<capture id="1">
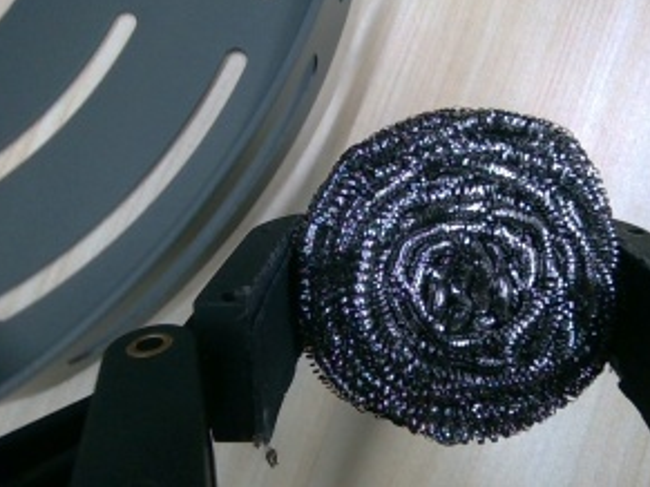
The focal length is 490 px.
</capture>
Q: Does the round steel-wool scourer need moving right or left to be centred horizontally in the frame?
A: Left.
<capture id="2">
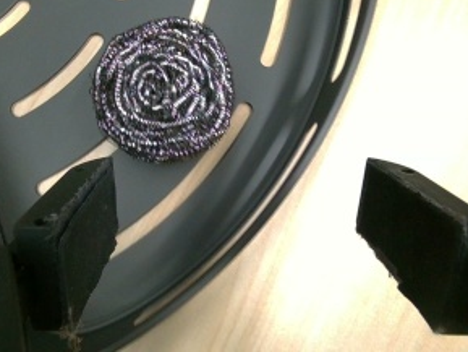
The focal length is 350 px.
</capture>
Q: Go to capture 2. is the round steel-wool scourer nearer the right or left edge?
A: Left.
